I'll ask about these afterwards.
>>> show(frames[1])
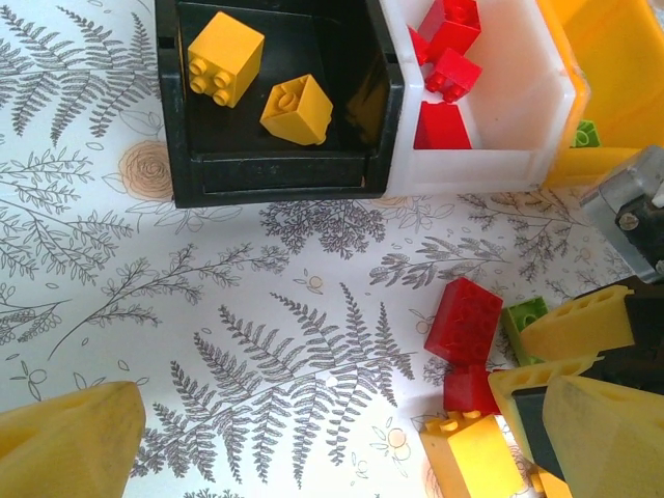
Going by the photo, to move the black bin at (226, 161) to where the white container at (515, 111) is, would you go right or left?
right
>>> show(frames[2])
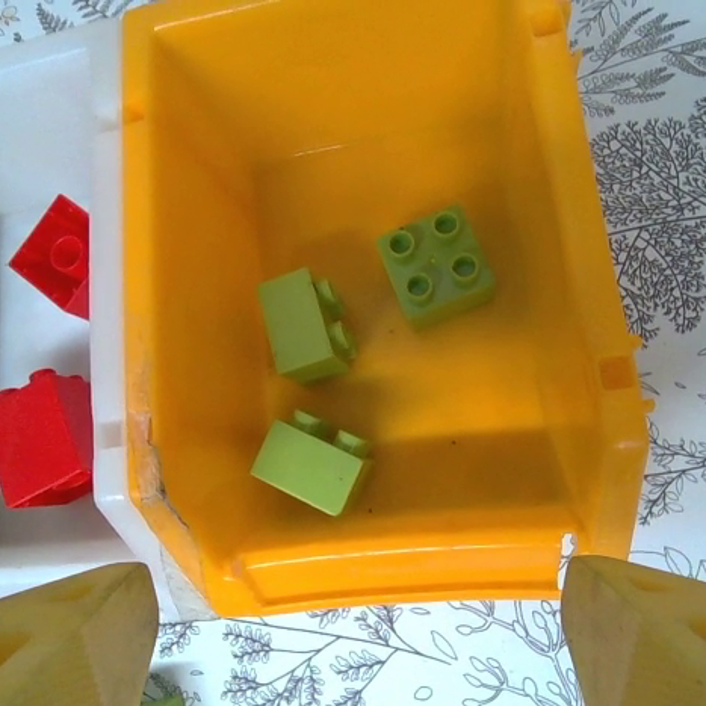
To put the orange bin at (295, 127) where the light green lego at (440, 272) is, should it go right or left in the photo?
right
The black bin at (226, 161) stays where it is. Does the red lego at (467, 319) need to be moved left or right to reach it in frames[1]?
left
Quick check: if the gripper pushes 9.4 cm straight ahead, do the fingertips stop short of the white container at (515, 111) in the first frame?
yep
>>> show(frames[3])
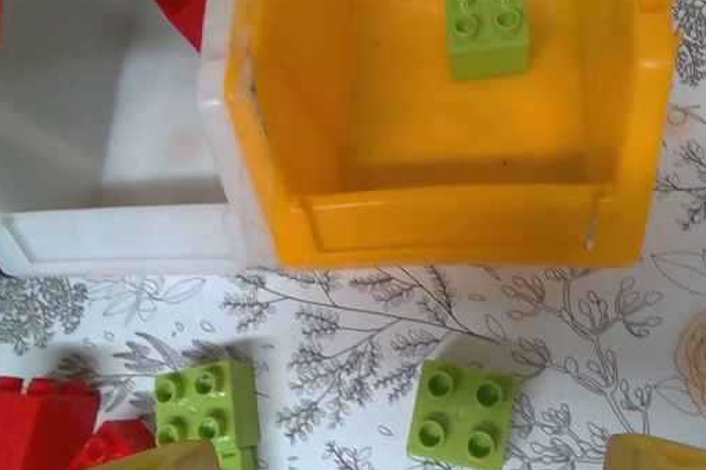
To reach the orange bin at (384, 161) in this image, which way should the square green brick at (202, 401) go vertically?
up
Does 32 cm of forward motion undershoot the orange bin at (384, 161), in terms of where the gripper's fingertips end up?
nope
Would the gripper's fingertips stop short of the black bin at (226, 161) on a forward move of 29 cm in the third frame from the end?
nope
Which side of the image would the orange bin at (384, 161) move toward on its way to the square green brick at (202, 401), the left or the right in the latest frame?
left
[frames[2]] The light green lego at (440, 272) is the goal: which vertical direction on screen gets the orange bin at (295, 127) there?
down
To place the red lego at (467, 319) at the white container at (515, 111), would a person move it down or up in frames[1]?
up
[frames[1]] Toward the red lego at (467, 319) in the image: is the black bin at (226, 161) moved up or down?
down
